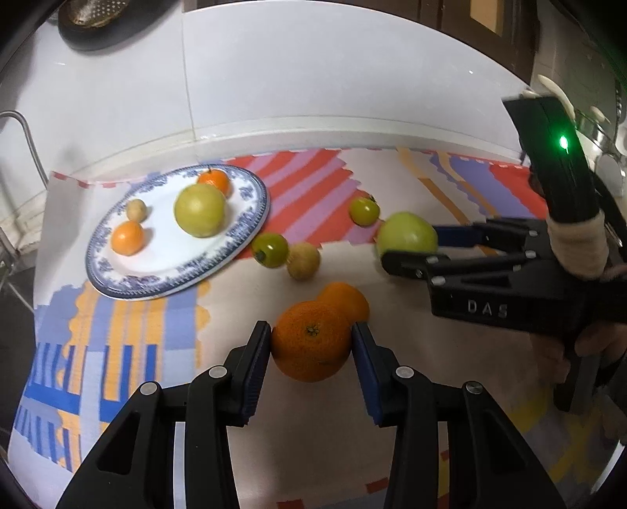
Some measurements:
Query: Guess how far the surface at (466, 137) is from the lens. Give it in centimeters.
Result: 35.4 centimeters
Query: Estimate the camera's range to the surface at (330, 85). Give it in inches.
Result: 10.5 inches
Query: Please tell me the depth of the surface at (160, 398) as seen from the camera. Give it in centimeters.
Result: 6.0 centimeters
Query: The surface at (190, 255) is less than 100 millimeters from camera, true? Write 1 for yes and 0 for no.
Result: 0
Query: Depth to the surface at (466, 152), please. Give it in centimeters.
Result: 36.8 centimeters
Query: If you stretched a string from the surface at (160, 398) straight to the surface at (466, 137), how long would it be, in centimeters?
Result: 55.2 centimeters
